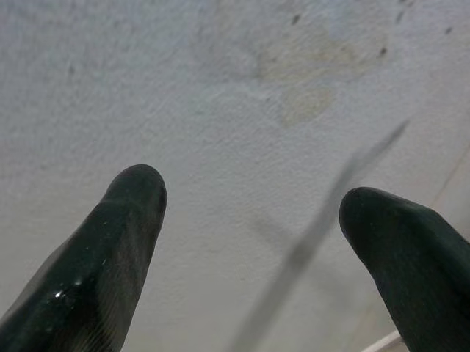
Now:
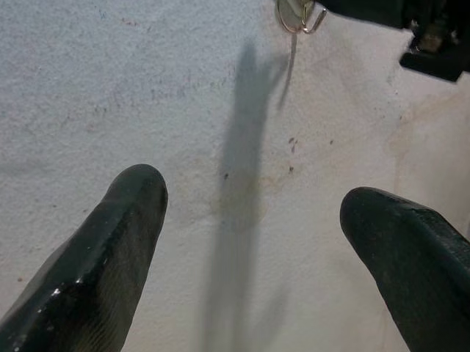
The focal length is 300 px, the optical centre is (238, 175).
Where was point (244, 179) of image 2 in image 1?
[318, 37]
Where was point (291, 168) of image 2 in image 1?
[384, 50]
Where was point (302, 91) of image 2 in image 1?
out of view
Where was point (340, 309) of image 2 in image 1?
hidden
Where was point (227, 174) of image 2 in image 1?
[298, 17]
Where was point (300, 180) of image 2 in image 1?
[386, 75]
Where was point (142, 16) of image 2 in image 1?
out of view
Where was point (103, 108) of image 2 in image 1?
out of view
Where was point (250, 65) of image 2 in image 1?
out of view
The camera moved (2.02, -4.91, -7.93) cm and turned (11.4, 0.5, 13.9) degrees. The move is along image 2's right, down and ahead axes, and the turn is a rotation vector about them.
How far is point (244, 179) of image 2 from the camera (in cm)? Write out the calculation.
In image 1: (318, 37)
Lens distortion: small
With the camera's turn undone = (318, 37) rotated by (-11.4, -0.5, -13.9) degrees = (284, 90)
Disparity in y = 90 - 179 = -89 px
Pixels from centre = 90 - 175 = -85 px
Depth = (focal length · move down - pixels from centre · move ahead) / disparity = (300 · (-4.91) - (-85) · (-7.93)) / (-89) = (-1473 - 674.05) / (-89) = -2147.05 / (-89) = 24.1 cm
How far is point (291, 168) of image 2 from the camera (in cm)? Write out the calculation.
In image 1: (384, 50)
Lens distortion: small
With the camera's turn undone = (384, 50) rotated by (-11.4, -0.5, -13.9) degrees = (346, 87)
Disparity in y = 87 - 168 = -81 px
Pixels from centre = 87 - 175 = -88 px
Depth = (focal length · move down - pixels from centre · move ahead) / disparity = (300 · (-4.91) - (-88) · (-7.93)) / (-81) = (-1473 - 697.84) / (-81) = -2170.84 / (-81) = 26.8 cm
